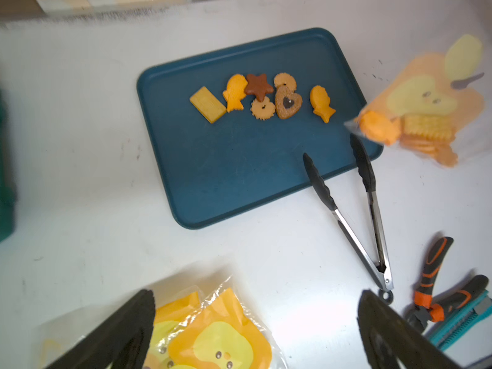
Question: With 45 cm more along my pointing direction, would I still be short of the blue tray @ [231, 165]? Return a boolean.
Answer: false

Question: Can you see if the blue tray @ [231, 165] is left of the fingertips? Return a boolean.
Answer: true

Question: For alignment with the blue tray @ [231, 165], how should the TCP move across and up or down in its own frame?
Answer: left by 4.0 cm, then down by 3.9 cm

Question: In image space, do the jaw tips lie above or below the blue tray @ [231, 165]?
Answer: below

